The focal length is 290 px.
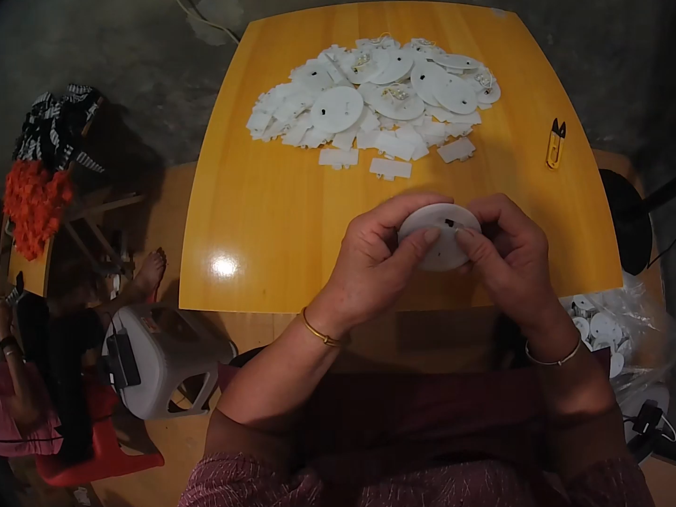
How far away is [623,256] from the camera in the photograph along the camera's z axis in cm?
98.6

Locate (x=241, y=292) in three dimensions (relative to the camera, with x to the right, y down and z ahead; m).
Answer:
(-0.115, 0.046, 0.327)

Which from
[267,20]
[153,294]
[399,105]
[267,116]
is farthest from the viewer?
[153,294]

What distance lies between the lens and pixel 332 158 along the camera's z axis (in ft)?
1.115

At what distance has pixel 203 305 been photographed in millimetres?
332

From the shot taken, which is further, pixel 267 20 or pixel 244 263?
pixel 267 20

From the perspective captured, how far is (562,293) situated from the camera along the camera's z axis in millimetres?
263

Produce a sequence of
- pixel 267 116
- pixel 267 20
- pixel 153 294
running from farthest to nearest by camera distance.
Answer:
1. pixel 153 294
2. pixel 267 20
3. pixel 267 116

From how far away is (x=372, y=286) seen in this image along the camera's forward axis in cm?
19.8

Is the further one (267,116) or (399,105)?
(267,116)

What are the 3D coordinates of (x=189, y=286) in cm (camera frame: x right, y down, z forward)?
(-19.6, 4.4, 34.4)

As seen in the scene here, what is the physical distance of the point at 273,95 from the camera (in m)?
0.369

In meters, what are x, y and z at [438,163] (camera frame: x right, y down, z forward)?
(0.119, -0.108, 0.318)

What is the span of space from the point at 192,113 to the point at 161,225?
50.3 cm

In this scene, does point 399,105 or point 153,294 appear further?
point 153,294

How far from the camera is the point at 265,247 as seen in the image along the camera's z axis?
0.332 meters

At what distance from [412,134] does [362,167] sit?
0.077 m

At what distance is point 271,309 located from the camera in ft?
1.050

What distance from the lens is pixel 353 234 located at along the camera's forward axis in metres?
0.209

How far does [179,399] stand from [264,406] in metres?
0.860

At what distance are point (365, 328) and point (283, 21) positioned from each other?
0.780 meters

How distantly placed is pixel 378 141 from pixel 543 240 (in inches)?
8.99

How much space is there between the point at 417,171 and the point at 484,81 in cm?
17.9
